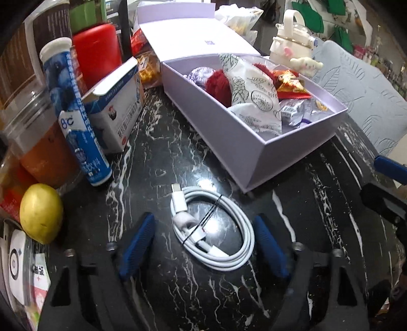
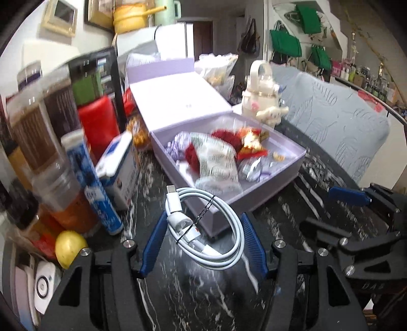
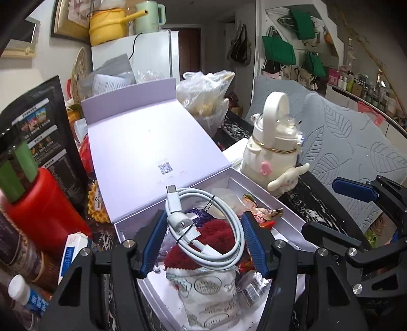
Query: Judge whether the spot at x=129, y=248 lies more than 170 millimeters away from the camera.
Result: Nope
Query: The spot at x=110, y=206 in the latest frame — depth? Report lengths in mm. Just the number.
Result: 194
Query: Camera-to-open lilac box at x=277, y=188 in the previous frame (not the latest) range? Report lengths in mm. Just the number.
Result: 246
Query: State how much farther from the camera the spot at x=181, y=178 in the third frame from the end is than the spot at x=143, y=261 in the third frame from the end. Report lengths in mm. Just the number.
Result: 44
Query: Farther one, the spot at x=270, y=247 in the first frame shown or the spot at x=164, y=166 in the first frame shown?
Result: spot at x=164, y=166 in the first frame shown
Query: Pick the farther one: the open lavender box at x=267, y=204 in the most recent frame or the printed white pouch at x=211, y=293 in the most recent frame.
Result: open lavender box
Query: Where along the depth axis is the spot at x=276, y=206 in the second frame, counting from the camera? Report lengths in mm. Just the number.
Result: 231
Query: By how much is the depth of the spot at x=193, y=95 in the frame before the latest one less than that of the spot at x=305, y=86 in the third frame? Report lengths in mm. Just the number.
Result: 1310
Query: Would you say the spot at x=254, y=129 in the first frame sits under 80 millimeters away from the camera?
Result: Nope
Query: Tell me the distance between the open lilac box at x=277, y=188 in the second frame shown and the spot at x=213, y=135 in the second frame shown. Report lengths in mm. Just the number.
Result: 148
